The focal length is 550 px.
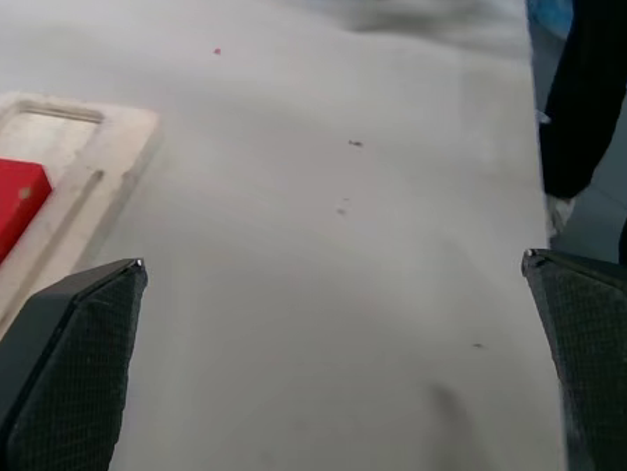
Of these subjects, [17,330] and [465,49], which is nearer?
[17,330]

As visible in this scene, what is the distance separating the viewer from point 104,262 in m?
0.146

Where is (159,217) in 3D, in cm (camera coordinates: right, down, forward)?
(-4.5, -0.5, 15.8)

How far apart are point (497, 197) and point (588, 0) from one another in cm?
87.7

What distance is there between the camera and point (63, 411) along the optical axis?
0.213ft

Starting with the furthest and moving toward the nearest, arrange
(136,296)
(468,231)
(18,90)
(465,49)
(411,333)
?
(465,49)
(18,90)
(468,231)
(411,333)
(136,296)

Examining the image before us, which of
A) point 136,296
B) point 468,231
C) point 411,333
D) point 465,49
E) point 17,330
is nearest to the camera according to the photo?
point 17,330

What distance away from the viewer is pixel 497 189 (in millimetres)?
176

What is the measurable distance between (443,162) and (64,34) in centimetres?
16.2

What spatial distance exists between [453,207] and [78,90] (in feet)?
0.455

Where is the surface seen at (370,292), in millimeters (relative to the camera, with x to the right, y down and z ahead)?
(15, 15, 144)

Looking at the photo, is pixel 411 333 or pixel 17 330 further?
pixel 411 333

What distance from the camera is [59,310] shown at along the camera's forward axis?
71mm

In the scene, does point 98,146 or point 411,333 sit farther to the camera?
point 98,146

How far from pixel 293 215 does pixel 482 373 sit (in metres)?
0.067

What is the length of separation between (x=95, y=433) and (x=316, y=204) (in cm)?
10.4

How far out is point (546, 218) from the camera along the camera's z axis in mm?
169

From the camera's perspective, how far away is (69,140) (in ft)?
0.582

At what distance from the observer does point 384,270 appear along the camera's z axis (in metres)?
0.150

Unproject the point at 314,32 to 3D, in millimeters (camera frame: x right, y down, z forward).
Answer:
(1, -86, 235)

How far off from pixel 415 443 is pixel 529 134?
0.127m

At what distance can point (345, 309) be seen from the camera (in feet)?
0.459

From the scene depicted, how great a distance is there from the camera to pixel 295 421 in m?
0.119
